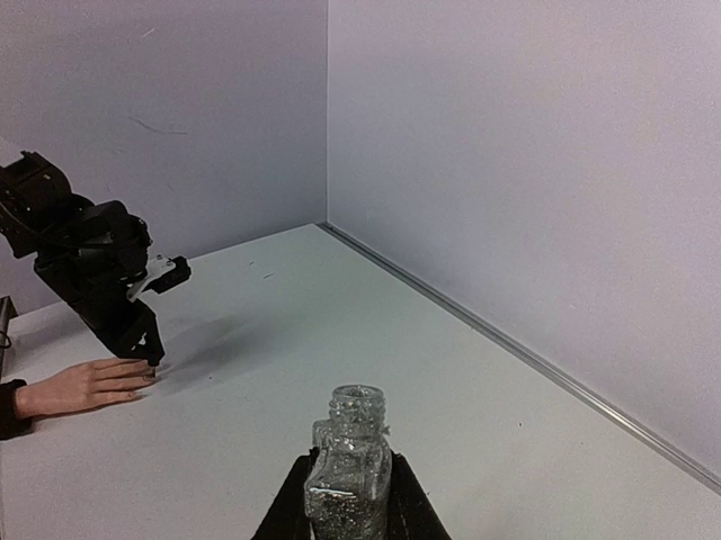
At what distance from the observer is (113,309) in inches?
14.25

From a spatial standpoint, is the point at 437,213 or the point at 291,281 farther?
the point at 291,281

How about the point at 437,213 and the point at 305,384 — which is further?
the point at 437,213

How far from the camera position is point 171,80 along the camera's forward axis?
0.59 metres

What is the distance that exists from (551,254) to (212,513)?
1.695 ft

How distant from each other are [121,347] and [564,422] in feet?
1.75

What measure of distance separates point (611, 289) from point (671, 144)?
7.80 inches

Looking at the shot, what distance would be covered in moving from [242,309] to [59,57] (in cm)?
54.5

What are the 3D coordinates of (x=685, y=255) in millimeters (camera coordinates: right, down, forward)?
(377, -17, 327)

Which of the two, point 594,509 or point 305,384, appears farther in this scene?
point 305,384

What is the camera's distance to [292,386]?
18.76 inches

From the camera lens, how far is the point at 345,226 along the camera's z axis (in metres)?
0.89

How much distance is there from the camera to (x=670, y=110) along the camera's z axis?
11.64 inches

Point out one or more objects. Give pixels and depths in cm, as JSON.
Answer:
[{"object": "open bottle", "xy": [356, 422], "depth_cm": 8.3}]

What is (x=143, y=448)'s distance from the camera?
1.220ft

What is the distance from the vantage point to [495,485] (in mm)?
352

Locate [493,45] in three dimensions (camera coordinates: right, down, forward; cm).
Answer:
(19.5, -31.1, 44.9)

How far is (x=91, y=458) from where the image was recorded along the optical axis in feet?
1.13
